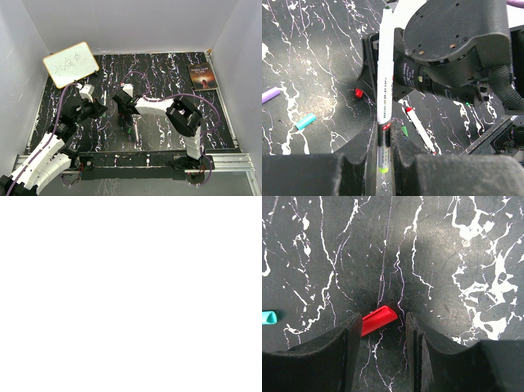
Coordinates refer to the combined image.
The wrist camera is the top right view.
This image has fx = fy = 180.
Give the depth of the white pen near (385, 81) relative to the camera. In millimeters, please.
113 millimeters
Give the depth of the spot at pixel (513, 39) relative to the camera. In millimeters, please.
167 millimeters
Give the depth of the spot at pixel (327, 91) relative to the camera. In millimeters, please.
303 millimeters
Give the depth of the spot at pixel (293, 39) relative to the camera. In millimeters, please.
297 millimeters
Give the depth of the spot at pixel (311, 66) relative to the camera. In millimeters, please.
299 millimeters
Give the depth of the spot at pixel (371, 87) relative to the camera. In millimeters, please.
275 millimeters
